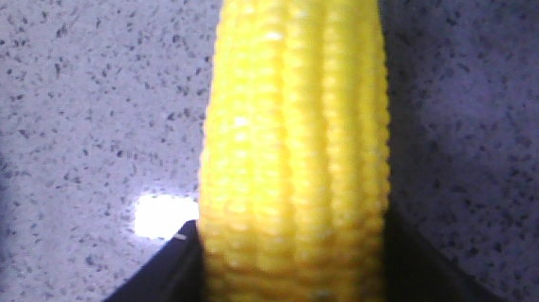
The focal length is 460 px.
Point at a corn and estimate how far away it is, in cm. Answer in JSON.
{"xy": [295, 168], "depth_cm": 9.5}
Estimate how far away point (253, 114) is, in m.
0.098
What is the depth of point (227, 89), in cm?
10.4
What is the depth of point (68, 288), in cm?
16.3
